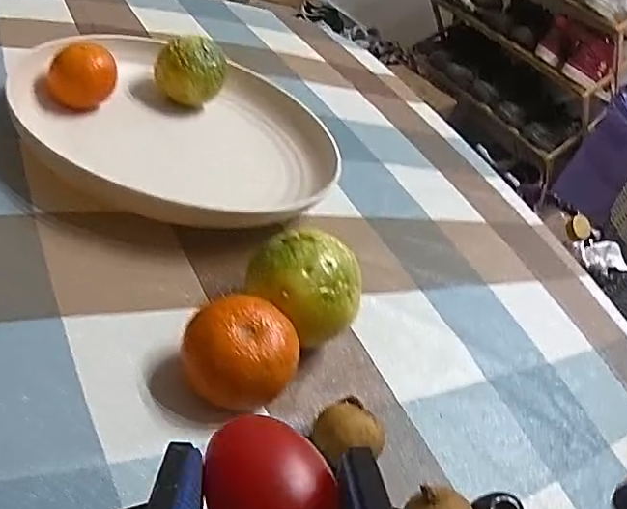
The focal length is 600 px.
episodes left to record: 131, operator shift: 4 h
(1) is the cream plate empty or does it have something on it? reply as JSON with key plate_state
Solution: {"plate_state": "has something on it"}
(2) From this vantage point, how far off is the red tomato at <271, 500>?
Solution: 11.1 centimeters
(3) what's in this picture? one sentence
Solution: A gripper is at a round red item on a table with a blue, brown and white checked cloth, near orange and green fruits, small brown ones and a cream plate, with a shoe rack in the background.
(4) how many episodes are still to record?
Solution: 131 episodes
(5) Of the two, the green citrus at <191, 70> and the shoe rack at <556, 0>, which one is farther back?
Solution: the shoe rack
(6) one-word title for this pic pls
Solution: Fruit
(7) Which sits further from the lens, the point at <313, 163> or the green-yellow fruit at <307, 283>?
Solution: the point at <313, 163>
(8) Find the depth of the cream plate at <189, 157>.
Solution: 33.2 centimeters
